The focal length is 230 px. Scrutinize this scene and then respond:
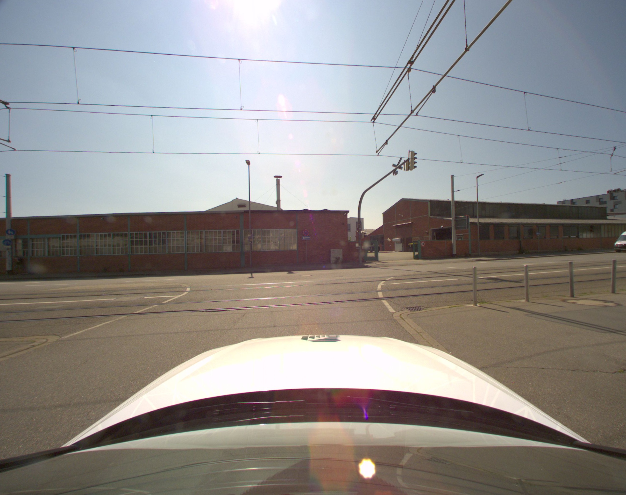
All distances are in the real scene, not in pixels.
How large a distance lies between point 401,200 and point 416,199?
3.91 metres

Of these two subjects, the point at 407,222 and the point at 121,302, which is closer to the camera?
the point at 121,302

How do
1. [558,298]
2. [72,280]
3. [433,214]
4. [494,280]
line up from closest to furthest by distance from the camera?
1. [558,298]
2. [494,280]
3. [72,280]
4. [433,214]

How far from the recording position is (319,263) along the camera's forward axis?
2248 centimetres

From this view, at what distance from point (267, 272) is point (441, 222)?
82.2ft

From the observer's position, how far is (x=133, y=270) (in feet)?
69.4

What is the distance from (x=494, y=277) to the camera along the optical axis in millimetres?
9944

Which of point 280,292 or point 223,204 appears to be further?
point 223,204

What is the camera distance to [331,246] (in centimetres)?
2290

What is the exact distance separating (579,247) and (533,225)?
30.1 ft

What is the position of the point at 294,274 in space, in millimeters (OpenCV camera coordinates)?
(-1460, 1790, 15076)

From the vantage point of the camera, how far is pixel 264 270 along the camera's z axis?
60.7 feet

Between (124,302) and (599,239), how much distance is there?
175 feet

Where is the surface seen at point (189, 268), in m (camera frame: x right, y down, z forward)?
(-11.62, 2.03, 21.32)

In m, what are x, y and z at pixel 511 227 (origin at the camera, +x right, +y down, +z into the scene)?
(23.98, -2.24, 28.96)

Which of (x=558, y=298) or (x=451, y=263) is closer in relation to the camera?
(x=558, y=298)

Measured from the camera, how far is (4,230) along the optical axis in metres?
22.3

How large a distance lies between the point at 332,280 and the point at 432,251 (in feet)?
63.2

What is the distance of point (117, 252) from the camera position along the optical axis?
72.2 feet

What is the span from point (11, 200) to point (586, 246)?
67029 mm

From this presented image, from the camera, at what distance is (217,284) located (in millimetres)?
11141

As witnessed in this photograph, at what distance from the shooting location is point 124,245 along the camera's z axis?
21889mm

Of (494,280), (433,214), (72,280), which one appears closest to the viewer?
(494,280)
